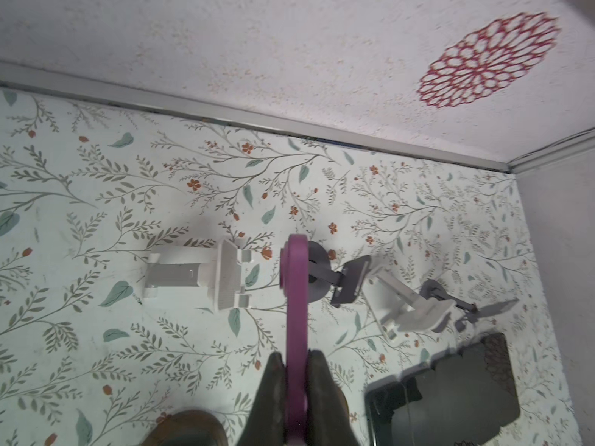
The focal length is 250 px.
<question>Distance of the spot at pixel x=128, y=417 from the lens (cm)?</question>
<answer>25.8 centimetres.</answer>
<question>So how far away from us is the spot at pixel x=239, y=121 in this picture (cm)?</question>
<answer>The spot at pixel x=239, y=121 sits about 38.2 centimetres away.</answer>
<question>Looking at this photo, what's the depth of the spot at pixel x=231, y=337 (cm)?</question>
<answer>It's 31.3 centimetres away.</answer>
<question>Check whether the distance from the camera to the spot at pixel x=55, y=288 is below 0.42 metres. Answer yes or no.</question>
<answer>Yes</answer>
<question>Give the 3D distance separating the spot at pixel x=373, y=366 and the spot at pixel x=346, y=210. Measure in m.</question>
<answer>It's about 0.230 metres.</answer>
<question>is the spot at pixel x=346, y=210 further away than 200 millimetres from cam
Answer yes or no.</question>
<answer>Yes</answer>
